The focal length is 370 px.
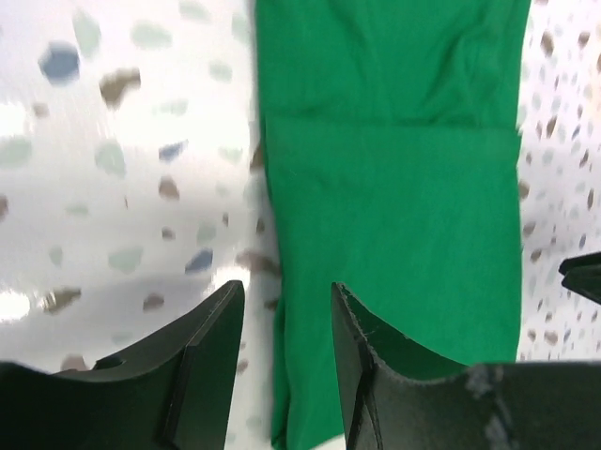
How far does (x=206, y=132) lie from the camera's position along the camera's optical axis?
179mm

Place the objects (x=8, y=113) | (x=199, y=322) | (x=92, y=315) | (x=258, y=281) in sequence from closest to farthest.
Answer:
(x=199, y=322)
(x=8, y=113)
(x=92, y=315)
(x=258, y=281)

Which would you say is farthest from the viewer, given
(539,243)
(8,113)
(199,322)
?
(539,243)

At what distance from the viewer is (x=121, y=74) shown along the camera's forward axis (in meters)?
0.158

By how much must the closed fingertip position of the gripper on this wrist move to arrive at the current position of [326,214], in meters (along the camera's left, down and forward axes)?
(-0.019, -0.032, 0.060)

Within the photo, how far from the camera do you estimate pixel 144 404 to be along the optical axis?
5.4 cm

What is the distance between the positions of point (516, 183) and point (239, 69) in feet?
0.797

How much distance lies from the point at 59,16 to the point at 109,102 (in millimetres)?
35

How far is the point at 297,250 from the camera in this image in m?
0.200

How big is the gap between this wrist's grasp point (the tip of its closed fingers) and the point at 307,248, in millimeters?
58

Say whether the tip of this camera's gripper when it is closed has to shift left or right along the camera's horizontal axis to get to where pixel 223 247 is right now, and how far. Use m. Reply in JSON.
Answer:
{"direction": "left", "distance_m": 0.035}

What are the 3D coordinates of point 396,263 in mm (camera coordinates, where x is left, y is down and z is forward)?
(-60, 24, 243)

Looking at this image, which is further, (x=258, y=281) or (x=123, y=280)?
(x=258, y=281)

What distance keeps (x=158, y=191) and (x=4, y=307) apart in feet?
0.252

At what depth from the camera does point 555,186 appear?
0.347 m

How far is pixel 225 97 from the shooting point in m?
0.182

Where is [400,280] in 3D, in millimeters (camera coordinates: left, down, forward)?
(-63, 35, 246)

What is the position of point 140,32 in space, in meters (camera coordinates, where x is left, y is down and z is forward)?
(0.073, -0.087, 0.160)

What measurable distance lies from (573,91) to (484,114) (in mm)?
148

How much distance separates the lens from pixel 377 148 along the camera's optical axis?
22.2cm

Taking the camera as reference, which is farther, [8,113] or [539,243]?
[539,243]

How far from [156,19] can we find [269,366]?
0.615ft

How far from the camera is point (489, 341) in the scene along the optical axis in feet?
0.968

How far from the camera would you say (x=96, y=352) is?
0.546ft

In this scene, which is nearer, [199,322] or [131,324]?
[199,322]

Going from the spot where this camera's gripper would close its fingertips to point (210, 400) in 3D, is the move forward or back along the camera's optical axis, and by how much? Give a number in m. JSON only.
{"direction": "back", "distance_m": 0.056}

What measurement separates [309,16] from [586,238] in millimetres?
382
